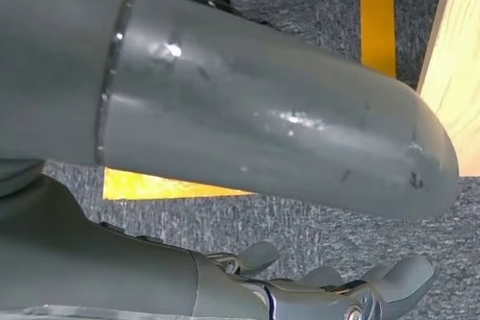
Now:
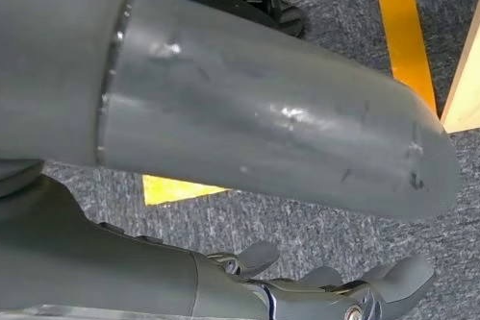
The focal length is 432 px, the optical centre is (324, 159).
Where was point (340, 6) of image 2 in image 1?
[322, 36]
